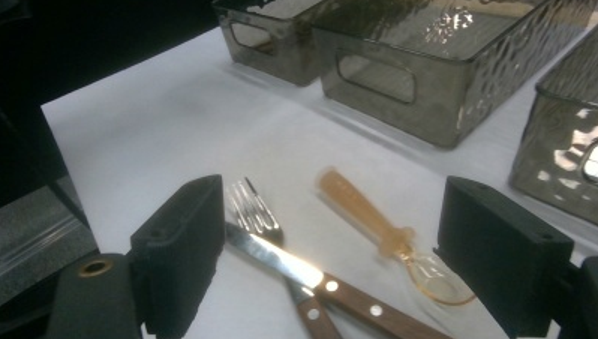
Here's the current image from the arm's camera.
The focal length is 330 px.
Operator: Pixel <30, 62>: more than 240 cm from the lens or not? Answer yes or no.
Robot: No.
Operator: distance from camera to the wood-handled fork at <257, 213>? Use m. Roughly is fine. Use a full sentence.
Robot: The wood-handled fork at <257, 213> appears at a camera distance of 0.25 m.
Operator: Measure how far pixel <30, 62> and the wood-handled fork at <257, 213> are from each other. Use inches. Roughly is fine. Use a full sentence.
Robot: Pixel <30, 62> and the wood-handled fork at <257, 213> are 48 in apart.
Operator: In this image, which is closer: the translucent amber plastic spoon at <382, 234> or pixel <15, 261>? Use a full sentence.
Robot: In this photo, of the translucent amber plastic spoon at <382, 234> and pixel <15, 261>, the one closer to the camera is the translucent amber plastic spoon at <382, 234>.
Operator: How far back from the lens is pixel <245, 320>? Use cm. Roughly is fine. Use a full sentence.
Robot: The depth of pixel <245, 320> is 19 cm.
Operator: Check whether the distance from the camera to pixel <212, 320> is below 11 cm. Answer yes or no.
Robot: No.
